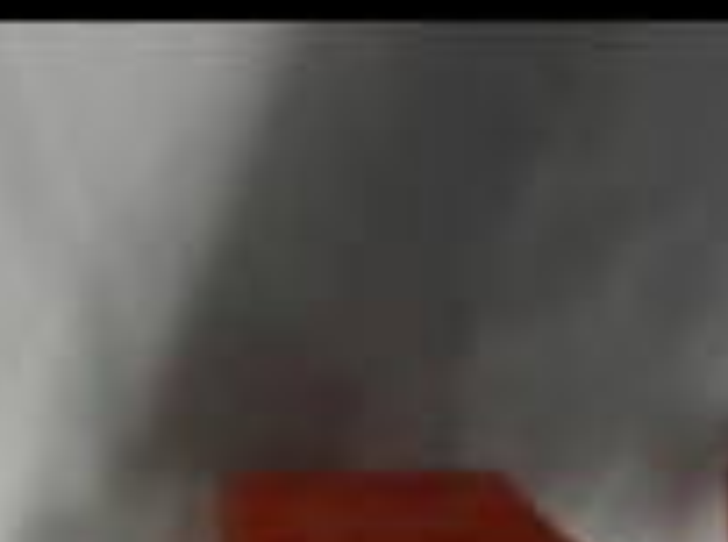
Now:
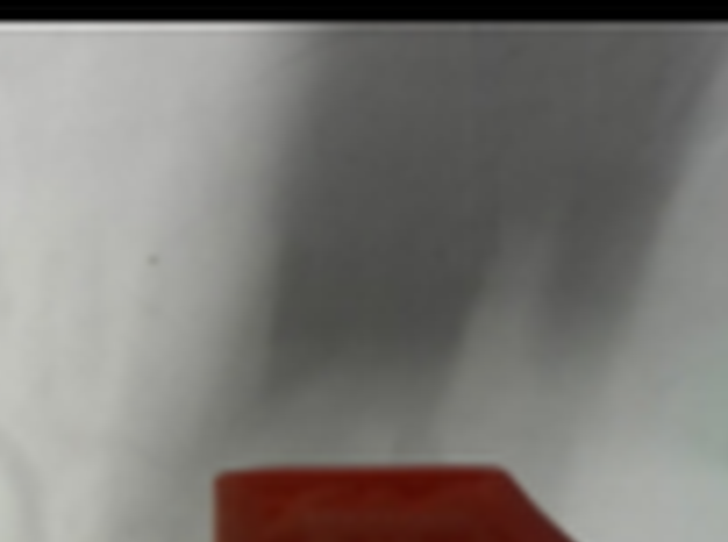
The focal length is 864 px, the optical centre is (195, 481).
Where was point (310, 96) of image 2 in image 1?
out of view
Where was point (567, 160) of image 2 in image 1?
out of view
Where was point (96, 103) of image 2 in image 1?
out of view
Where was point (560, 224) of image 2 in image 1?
out of view
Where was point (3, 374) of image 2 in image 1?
[98, 138]
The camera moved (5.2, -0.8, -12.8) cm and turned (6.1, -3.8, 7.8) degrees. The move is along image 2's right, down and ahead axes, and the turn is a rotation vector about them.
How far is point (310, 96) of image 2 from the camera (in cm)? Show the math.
In image 1: out of view, so can't triangulate
Depth ~ 27.0 cm
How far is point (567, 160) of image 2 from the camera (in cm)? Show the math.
In image 1: out of view, so can't triangulate
Depth ~ 27.0 cm
